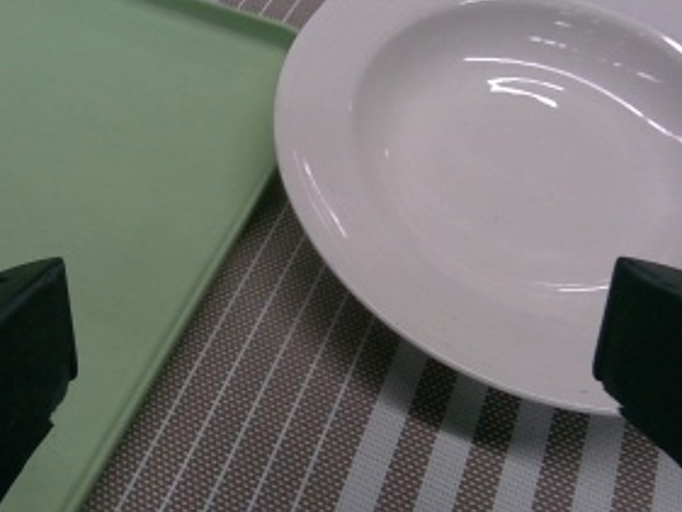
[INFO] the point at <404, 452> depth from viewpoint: 18 centimetres.
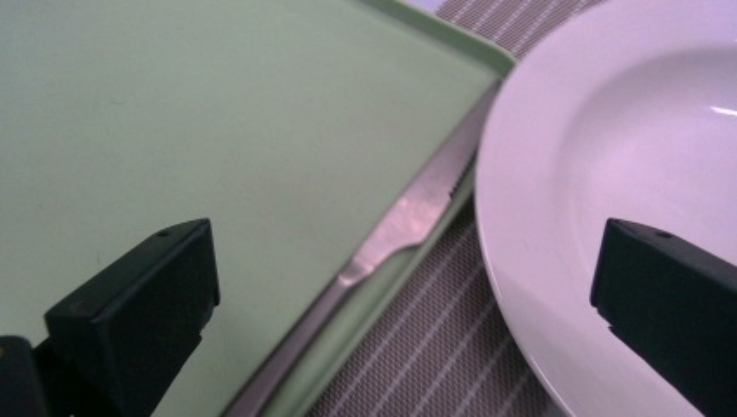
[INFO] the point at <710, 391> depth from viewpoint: 6 centimetres.
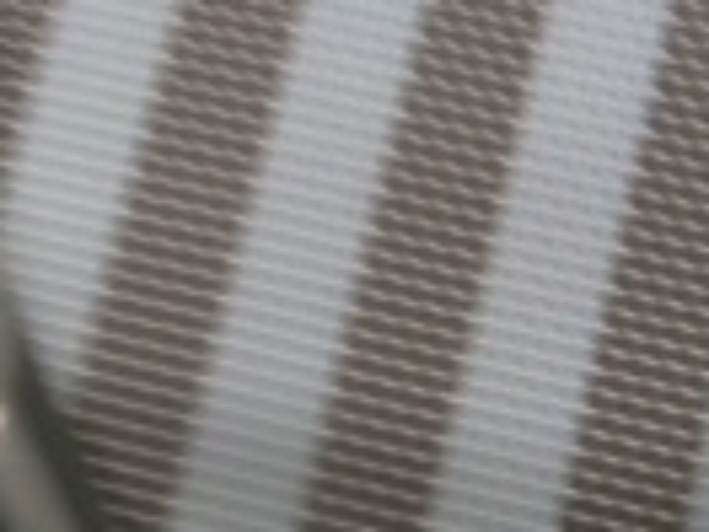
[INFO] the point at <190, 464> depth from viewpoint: 10 centimetres.
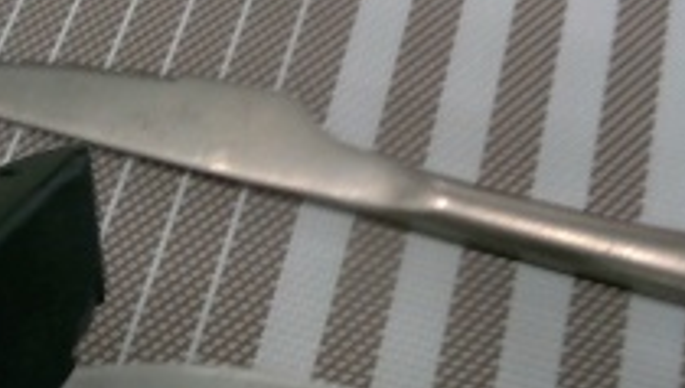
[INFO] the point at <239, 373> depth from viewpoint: 10 centimetres.
